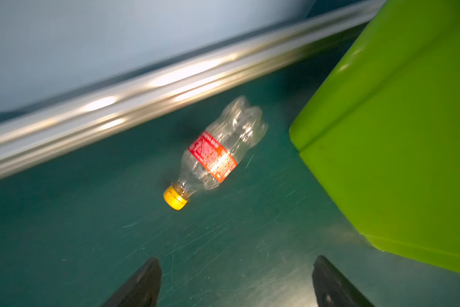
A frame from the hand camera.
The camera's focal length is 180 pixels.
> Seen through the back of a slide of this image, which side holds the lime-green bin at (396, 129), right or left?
Left.
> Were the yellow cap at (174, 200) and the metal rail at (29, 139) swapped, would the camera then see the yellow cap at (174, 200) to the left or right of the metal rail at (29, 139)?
Left.
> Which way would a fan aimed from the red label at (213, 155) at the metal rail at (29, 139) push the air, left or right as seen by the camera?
Left.
